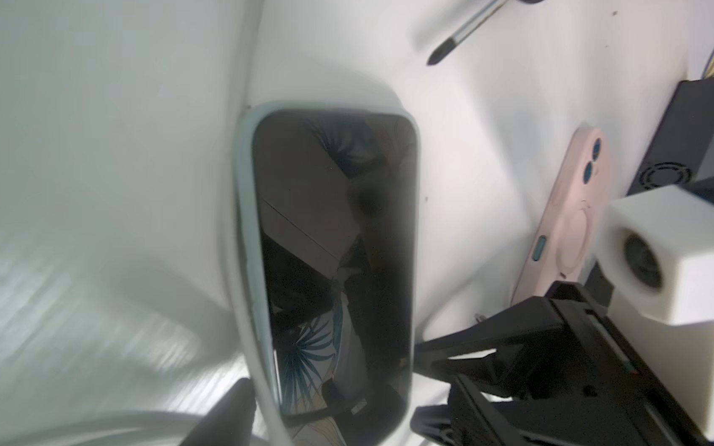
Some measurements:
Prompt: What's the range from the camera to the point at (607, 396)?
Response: 4.4 inches

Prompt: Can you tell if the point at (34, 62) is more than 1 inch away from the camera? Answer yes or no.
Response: yes

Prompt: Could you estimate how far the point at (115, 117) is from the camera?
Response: 2.8 inches

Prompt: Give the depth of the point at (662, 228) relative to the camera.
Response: 3.5 inches

